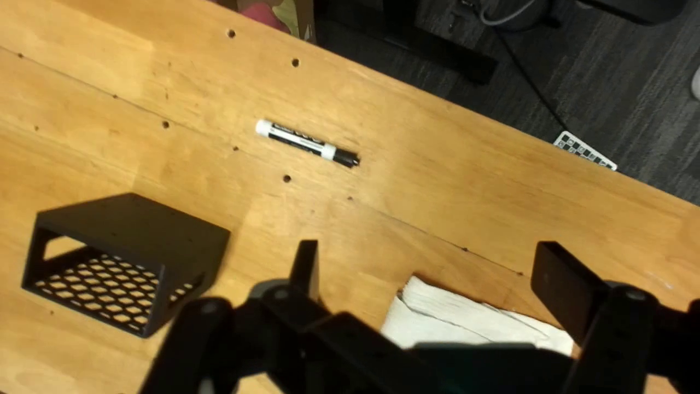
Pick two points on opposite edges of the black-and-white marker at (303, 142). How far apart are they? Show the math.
Physical span ~ 12.1 cm
Endpoints: (256, 125), (359, 162)
Span in pixels = sqrt((359 - 256)**2 + (162 - 125)**2) = 109 px
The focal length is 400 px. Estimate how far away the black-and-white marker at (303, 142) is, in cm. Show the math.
Distance = focal length * physical span / span in pixels = 400 * 12.1 / 109 = 44.4 cm
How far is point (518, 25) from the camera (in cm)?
122.9
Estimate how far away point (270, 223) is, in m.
0.48
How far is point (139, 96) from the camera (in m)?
0.47
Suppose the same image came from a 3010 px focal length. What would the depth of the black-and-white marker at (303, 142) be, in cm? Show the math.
Distance = focal length * physical span / span in pixels = 3010 * 12.1 / 109 = 334.1 cm
